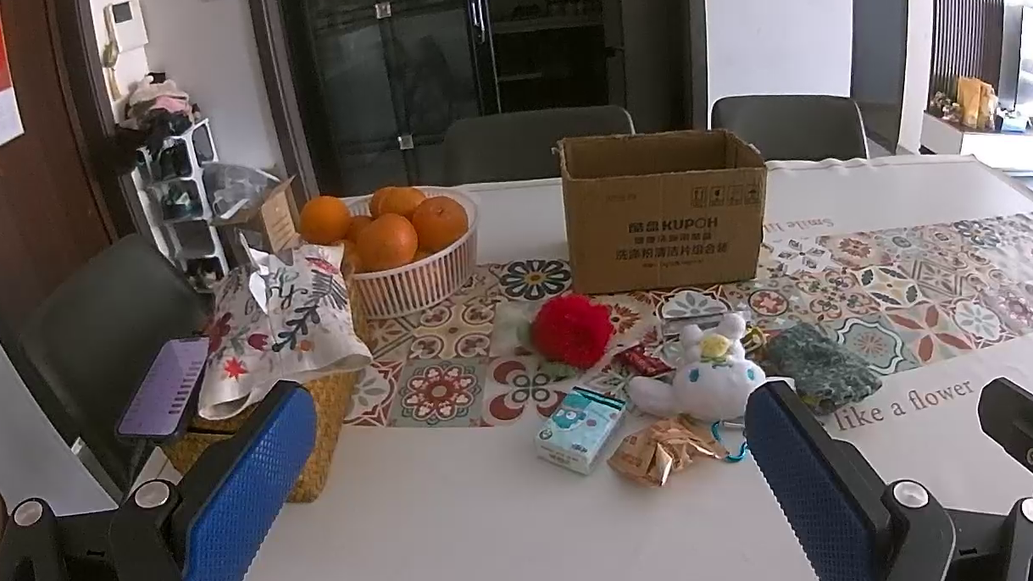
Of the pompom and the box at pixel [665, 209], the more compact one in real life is the pompom.
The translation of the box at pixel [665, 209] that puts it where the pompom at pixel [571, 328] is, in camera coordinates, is 11.0 centimetres left, 11.6 centimetres down and 7.3 centimetres back.
